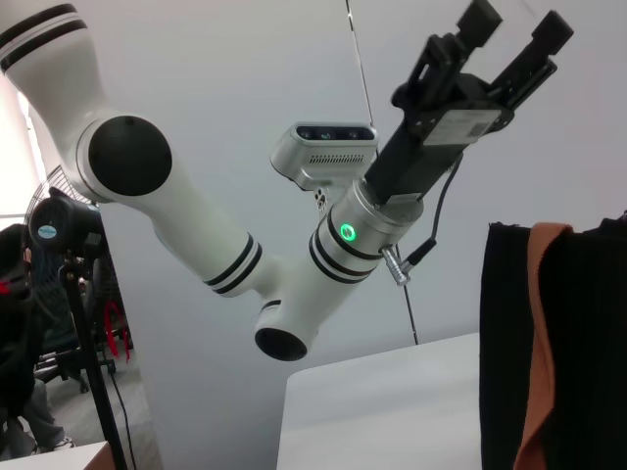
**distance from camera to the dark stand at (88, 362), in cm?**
157.0 centimeters

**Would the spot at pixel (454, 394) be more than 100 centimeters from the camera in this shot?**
No

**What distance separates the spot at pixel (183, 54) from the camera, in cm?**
80.7 centimeters

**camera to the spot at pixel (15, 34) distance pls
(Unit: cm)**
40.7 centimeters

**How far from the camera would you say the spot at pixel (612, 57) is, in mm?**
832 millimeters

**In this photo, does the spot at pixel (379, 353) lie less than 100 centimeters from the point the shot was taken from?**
Yes

